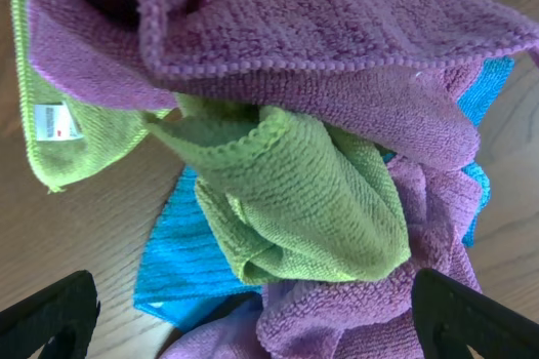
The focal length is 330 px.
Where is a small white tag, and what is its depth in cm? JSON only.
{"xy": [57, 128], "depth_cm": 19.3}
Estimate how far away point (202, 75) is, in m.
0.08
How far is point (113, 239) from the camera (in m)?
0.22
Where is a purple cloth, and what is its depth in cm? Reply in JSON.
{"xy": [283, 47], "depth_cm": 8.7}
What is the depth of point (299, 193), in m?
0.08
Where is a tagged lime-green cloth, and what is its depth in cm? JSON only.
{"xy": [298, 199], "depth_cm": 8.5}
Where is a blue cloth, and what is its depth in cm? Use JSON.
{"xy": [187, 281], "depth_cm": 20.3}
